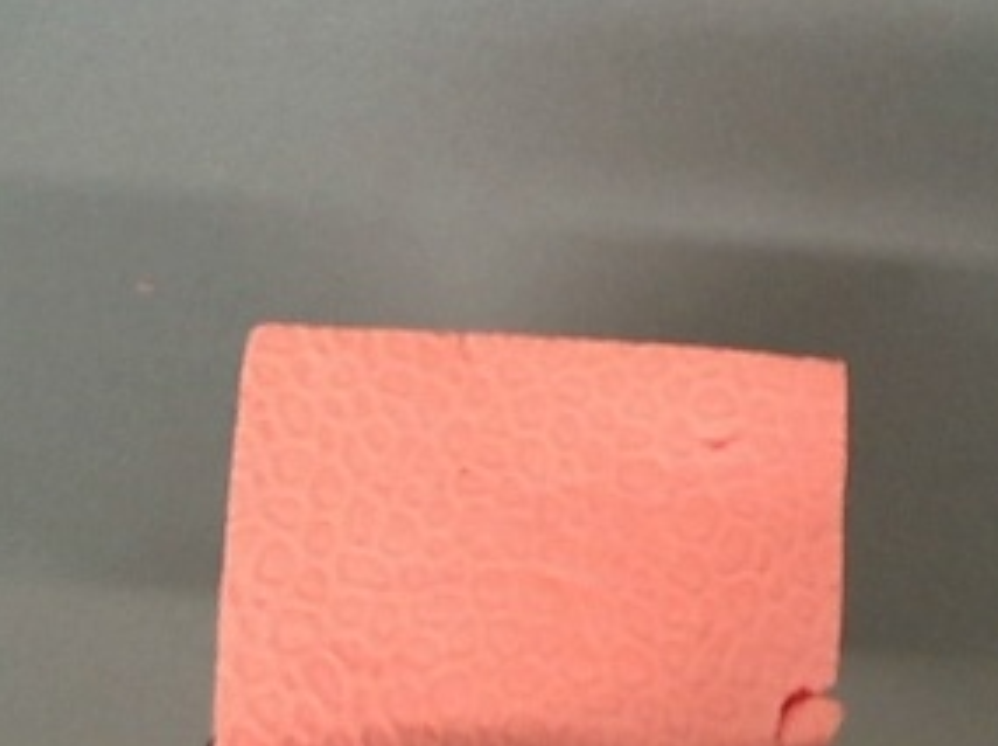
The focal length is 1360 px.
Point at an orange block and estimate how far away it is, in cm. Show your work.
Position in the image: (527, 712)
Opposite edges: (217, 658), (830, 678)
Size in pixels = sqrt((830 - 217)^2 + (678 - 658)^2) = 613 px
Real size: about 5.6 cm
Depth = focal length * real size / size in pixels = 1360 * 5.6 / 613 = 12.4 cm
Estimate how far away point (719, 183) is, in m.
0.256
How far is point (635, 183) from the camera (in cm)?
25.7
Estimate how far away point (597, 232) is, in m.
0.259
